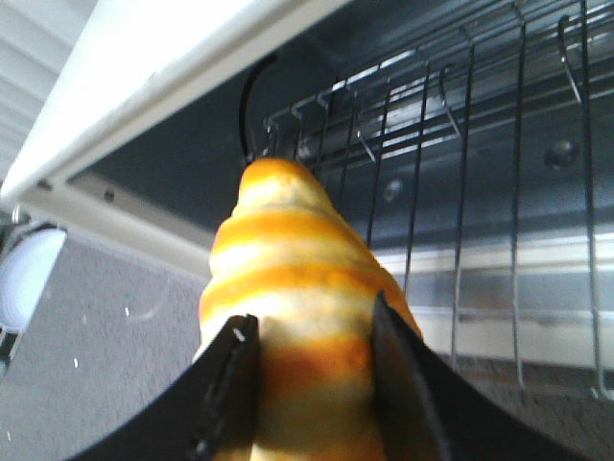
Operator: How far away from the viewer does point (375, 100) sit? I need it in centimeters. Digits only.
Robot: 32.6
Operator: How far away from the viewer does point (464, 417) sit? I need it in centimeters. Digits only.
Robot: 6.9
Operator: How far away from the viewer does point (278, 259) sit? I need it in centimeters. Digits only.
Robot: 10.8
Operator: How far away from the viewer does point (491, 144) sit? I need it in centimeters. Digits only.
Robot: 26.0
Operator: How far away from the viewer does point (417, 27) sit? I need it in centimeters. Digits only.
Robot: 31.6
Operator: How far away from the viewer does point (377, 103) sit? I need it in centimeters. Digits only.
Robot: 32.4
